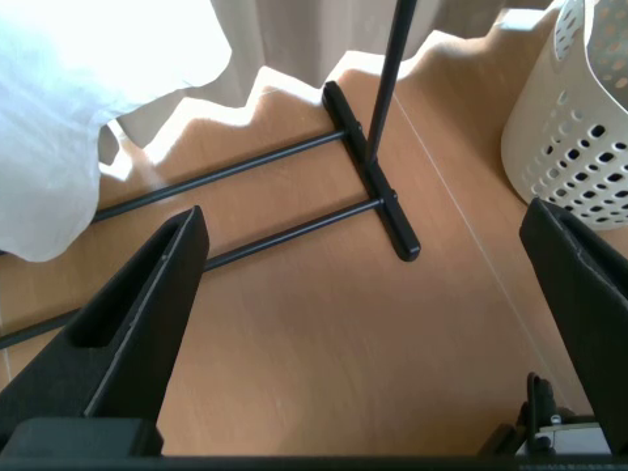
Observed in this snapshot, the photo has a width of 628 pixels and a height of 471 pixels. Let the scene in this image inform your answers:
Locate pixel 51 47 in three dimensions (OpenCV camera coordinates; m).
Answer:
(-0.249, -0.179, 0.415)

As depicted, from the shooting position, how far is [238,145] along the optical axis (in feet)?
2.913

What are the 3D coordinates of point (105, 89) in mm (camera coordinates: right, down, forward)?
(-238, -167, 497)

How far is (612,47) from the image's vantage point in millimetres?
787

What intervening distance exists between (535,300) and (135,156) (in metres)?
0.820

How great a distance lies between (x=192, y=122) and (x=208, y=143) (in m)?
0.062

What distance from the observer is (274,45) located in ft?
2.755

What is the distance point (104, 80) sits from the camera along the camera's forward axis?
1.590 feet

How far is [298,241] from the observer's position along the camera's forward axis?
80.9cm

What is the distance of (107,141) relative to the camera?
81.6 centimetres

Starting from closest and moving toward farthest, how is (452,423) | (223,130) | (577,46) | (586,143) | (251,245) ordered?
(577,46) → (586,143) → (452,423) → (251,245) → (223,130)

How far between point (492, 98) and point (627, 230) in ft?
1.275

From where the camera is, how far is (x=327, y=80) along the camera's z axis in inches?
36.64

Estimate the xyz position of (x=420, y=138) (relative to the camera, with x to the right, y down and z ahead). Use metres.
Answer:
(0.223, -0.206, 0.889)

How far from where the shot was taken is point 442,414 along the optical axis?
694mm

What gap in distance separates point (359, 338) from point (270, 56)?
1.920 feet

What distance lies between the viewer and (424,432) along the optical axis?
0.685 m

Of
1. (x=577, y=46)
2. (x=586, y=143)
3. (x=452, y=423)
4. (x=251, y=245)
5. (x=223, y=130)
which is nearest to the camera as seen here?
(x=577, y=46)

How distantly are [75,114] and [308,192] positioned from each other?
441 mm

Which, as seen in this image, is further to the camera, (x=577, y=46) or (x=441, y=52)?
(x=441, y=52)

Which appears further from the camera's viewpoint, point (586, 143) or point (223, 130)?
point (223, 130)

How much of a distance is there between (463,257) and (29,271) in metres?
0.794
